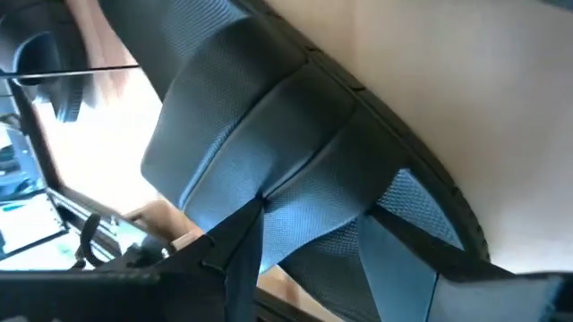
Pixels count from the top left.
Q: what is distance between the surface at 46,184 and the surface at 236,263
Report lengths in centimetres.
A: 59.4
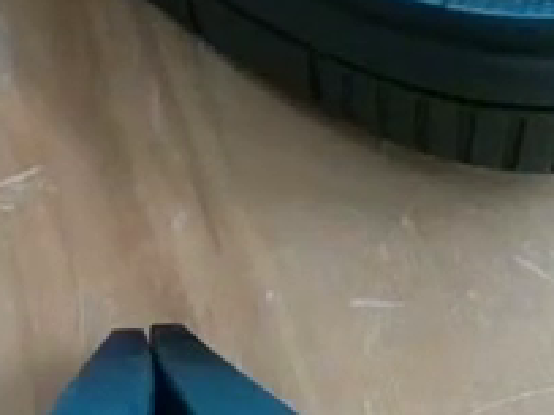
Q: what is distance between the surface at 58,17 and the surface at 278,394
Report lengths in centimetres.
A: 7.6
